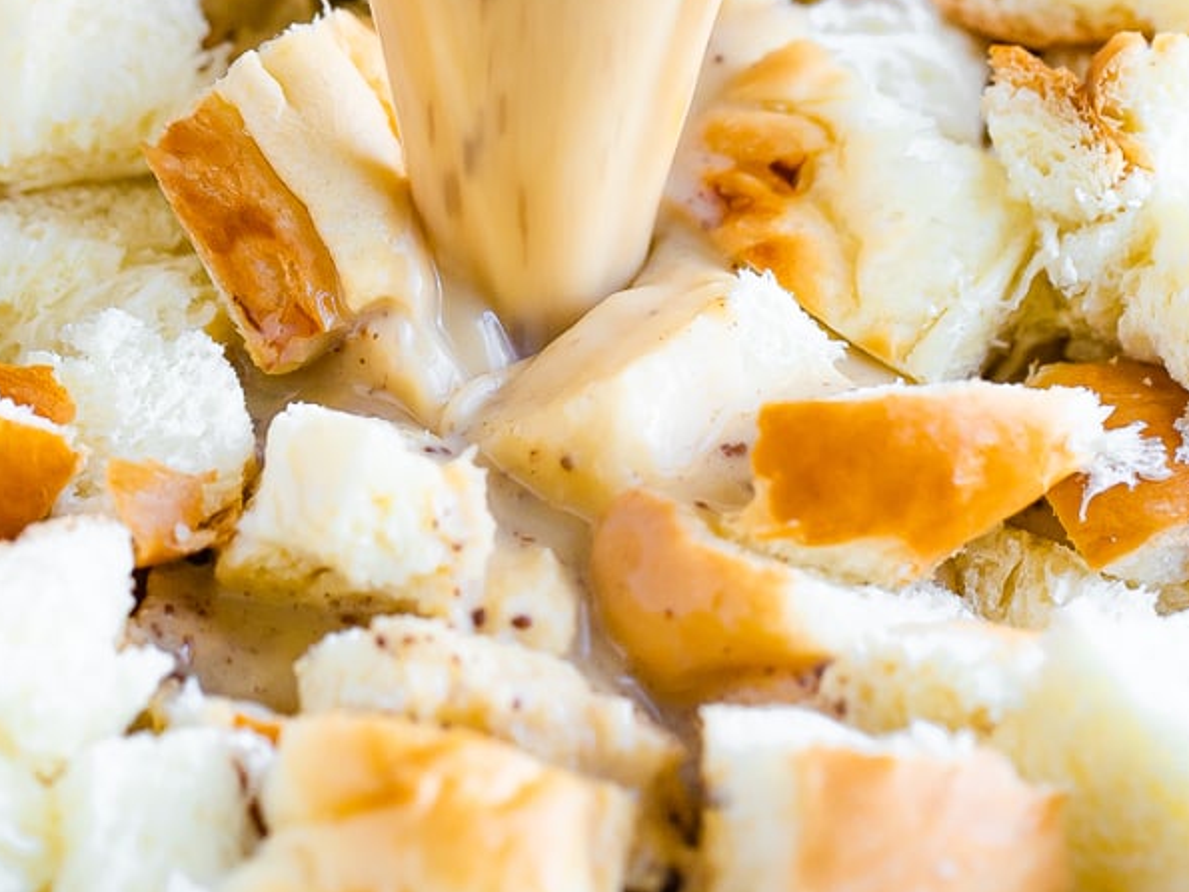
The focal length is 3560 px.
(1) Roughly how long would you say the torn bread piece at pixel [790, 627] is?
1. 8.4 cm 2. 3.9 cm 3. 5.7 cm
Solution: 2.
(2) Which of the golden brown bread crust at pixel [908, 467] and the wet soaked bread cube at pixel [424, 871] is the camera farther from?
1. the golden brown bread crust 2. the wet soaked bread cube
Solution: 1.
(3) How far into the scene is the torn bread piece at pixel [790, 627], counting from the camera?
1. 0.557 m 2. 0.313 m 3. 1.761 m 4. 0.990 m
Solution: 2.
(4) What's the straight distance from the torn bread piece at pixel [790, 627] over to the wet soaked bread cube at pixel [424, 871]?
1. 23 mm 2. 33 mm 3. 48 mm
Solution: 3.
